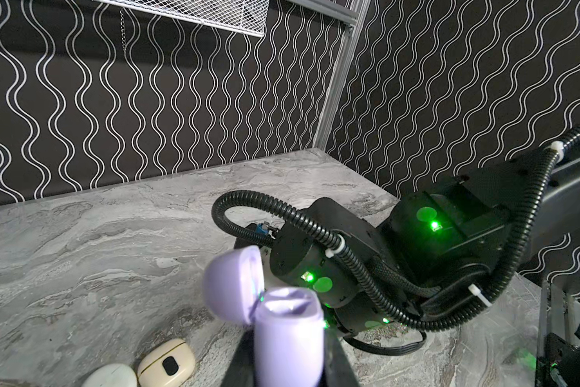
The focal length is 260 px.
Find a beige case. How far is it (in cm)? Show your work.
Position in the image: (159, 382)
Edge pixels: (152, 350), (178, 386)
Size in pixels = √((178 - 152)² + (386 - 350)²) = 44 px
Physical size ≈ 4.6 cm
Distance from the camera = focal length × physical size / size in pixels = 260 × 4.6 / 44 = 27.2 cm
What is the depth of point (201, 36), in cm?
55.3
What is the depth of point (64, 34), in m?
0.408
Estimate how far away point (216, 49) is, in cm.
58.8
